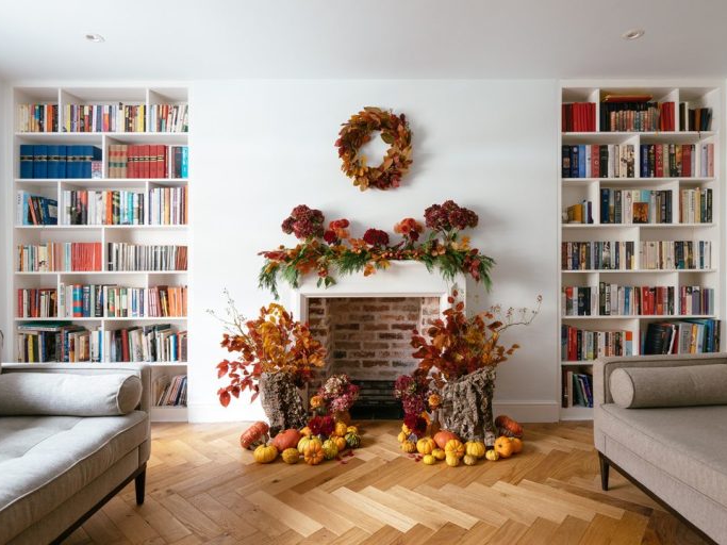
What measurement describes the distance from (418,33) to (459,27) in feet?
0.75

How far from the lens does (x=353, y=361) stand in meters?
3.43

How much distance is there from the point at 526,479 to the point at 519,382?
3.13ft

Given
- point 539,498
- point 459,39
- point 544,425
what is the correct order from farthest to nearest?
point 544,425
point 459,39
point 539,498

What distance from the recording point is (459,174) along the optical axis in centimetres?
306

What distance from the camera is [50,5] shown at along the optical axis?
2.17 metres

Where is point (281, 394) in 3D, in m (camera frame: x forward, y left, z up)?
(2.66, 0.51, -0.76)

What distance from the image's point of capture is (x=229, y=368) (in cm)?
294

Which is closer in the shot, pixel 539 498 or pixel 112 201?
pixel 539 498

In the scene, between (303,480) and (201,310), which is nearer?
(303,480)

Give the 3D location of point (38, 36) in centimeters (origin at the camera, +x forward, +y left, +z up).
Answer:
(246, 188, 137)

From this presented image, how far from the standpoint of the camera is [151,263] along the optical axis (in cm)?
309

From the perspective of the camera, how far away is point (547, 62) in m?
2.79

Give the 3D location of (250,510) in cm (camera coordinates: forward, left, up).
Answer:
(194, 51, -109)

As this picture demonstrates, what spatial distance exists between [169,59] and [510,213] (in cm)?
252

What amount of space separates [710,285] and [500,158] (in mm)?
1818

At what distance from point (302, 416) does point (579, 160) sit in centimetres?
264

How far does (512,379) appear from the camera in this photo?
3.08 metres

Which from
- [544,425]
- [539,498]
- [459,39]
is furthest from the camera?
[544,425]

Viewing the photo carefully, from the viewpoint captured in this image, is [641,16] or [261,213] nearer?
[641,16]

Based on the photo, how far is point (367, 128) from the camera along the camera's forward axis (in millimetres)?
3000

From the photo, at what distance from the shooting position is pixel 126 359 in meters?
3.10

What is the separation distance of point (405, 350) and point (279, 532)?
183 cm
